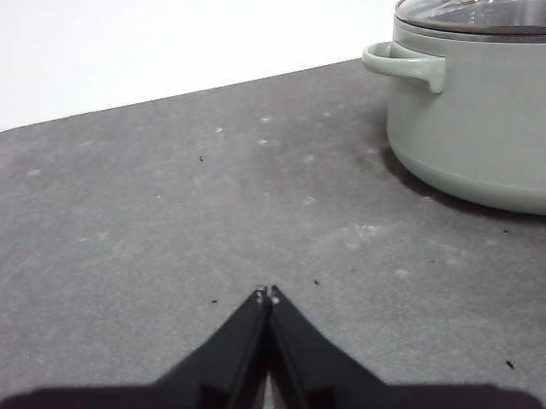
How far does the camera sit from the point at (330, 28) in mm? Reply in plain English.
Around 768 millimeters.
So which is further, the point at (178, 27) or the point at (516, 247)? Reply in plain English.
The point at (178, 27) is more distant.
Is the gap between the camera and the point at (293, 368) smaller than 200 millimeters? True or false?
True.
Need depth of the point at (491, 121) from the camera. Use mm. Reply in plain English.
About 296 millimeters.
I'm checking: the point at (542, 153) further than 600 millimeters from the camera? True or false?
False.
